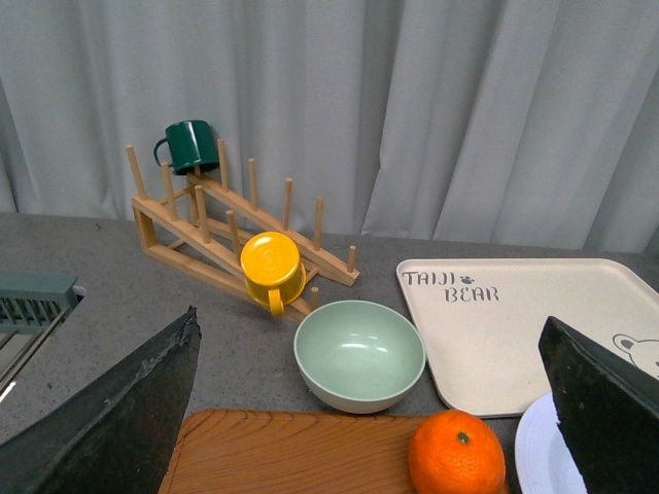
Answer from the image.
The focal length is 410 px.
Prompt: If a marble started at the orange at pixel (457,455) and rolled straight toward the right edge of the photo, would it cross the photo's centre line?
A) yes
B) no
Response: B)

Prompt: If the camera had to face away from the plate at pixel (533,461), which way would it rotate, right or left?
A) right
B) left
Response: B)

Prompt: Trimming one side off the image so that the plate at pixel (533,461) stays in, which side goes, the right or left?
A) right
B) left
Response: B)

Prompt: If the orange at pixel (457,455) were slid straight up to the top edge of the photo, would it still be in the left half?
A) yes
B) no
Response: B)

